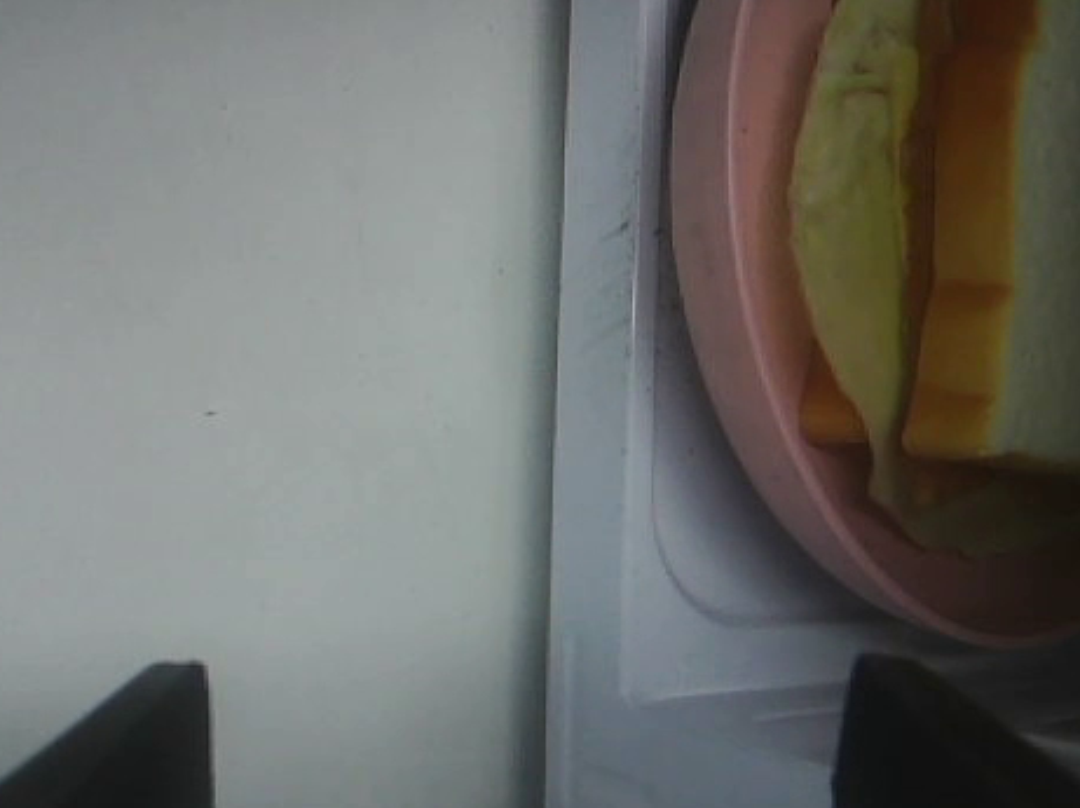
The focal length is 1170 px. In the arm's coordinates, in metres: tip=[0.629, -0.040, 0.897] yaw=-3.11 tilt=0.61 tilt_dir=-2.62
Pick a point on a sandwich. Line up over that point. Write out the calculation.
Sandwich: at (973, 228)
Going straight down, the gripper lands at: (129, 527)
Offset right in the image ≈ 0.164 m
Offset up in the image ≈ 0.066 m
Image right, in the arm's axes = (cos(yaw), sin(yaw)) = (cos(-3.11), sin(-3.11)) = (-1.000, -0.032)
Image up, in the arm's axes = (-sin(yaw), cos(yaw)) = (0.032, -1.000)
Move = offset right · image right + offset up · image up = 0.164 · (-1.000, -0.032) + 0.066 · (0.032, -1.000) = (-0.162, -0.071) m
New position = tip + move = (0.629, -0.040) + (-0.162, -0.071) = (0.467, -0.111) m
Length of the move = √((-0.162)² + (-0.071)²) = 0.177 m
Already lined up (within 0.02 m)? 0.177 ≥ 0.02, so no
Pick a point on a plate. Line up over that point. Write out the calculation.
Plate: at (720, 275)
Going straight down, the gripper lands at: (129, 527)
Offset right in the image ≈ 0.095 m
Offset up in the image ≈ 0.053 m
Image right, in the arm's axes = (cos(yaw), sin(yaw)) = (cos(-3.11), sin(-3.11)) = (-1.000, -0.032)
Image up, in the arm's axes = (-sin(yaw), cos(yaw)) = (0.032, -1.000)
Move = offset right · image right + offset up · image up = 0.095 · (-1.000, -0.032) + 0.053 · (0.032, -1.000) = (-0.093, -0.056) m
New position = tip + move = (0.629, -0.040) + (-0.093, -0.056) = (0.536, -0.096) m
Length of the move = √((-0.093)² + (-0.056)²) = 0.109 m
Already lined up (within 0.02 m)? 0.109 ≥ 0.02, so no
